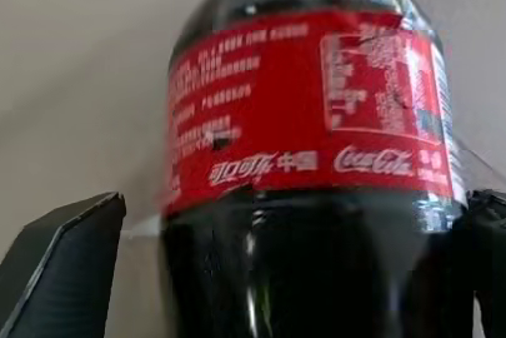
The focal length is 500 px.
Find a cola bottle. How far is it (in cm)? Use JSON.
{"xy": [317, 195], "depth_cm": 7.5}
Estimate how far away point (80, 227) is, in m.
0.080
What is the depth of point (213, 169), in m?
0.082
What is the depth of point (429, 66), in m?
0.090
